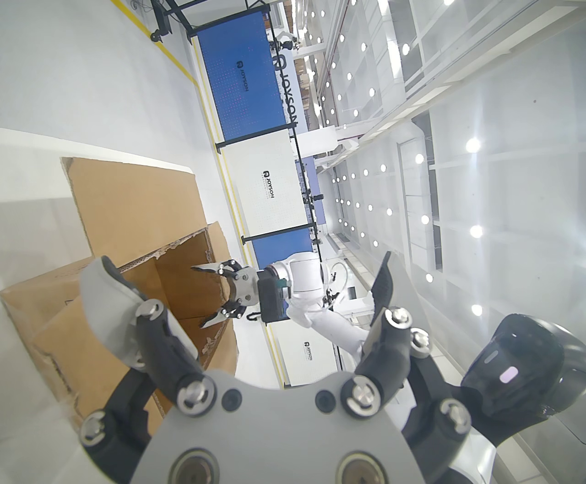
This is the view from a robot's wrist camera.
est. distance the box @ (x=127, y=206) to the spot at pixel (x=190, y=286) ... 0.32 metres
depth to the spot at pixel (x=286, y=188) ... 3.12 metres
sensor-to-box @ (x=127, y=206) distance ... 0.26 metres
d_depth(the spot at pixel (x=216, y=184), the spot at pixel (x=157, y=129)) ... 1.10 metres
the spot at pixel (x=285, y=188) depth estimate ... 3.12 metres
